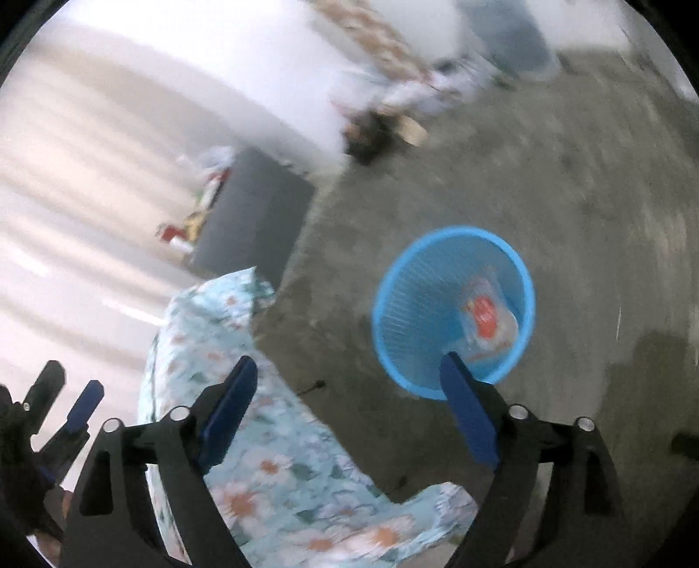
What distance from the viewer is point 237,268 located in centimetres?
104.3

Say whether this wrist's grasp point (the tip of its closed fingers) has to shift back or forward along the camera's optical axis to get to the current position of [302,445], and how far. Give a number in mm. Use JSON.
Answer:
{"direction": "forward", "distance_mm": 152}

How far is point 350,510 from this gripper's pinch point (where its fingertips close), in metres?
0.205

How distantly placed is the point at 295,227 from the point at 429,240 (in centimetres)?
88.8

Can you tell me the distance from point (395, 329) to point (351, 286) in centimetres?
42.2

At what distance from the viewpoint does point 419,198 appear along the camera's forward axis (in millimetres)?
764

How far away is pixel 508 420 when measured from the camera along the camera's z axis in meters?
0.065

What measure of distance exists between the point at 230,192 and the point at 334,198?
1.468 ft

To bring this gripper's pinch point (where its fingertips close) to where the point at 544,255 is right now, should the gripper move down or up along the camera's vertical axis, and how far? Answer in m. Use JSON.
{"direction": "up", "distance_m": 0.105}

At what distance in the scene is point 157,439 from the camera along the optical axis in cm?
5.4

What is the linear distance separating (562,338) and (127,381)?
1.715m

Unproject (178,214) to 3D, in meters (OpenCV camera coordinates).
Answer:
(-0.860, -0.373, 1.122)

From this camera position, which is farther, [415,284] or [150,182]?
[150,182]

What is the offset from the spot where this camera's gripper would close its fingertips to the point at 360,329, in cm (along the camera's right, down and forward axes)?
(3.0, 7.6, 62.4)

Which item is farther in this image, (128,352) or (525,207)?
(128,352)

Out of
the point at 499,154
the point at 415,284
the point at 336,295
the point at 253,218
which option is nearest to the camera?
the point at 415,284

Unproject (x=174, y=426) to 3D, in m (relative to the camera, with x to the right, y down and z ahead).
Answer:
(-0.053, 0.042, 0.061)

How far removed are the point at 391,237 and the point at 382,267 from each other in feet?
0.322

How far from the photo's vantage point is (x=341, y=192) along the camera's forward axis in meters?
1.094

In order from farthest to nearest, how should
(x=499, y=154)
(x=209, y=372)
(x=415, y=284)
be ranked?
(x=499, y=154) → (x=415, y=284) → (x=209, y=372)

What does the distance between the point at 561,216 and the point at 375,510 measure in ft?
2.059

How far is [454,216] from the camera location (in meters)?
0.654

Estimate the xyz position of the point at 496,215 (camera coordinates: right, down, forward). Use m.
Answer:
(0.355, -0.177, 0.563)

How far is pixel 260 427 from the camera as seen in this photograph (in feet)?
0.913

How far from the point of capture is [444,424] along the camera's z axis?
48.4 centimetres

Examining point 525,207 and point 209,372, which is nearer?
point 209,372

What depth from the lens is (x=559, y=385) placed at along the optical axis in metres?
0.349
